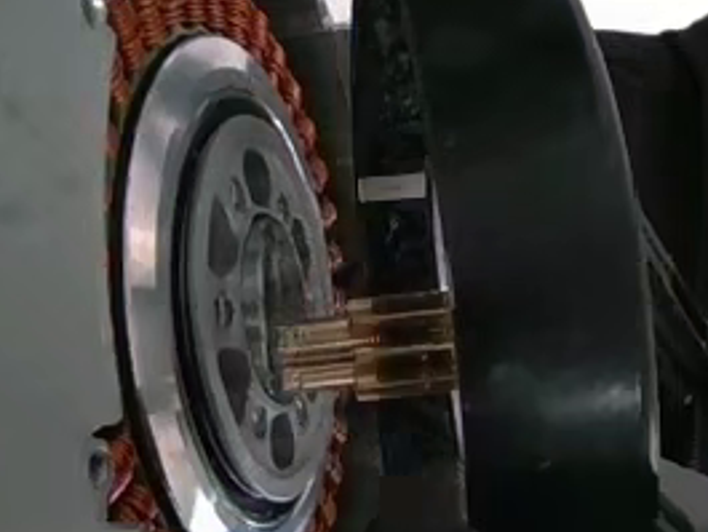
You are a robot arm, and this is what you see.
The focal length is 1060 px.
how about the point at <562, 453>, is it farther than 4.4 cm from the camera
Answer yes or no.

yes

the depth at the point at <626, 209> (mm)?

I'd say 80 mm.

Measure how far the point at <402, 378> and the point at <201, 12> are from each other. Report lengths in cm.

Around 4.2 cm.

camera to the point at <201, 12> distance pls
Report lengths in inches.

About 4.3 in from the camera.

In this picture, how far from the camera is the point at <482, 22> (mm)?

Roughly 93 mm.

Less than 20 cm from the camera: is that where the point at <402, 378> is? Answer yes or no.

yes

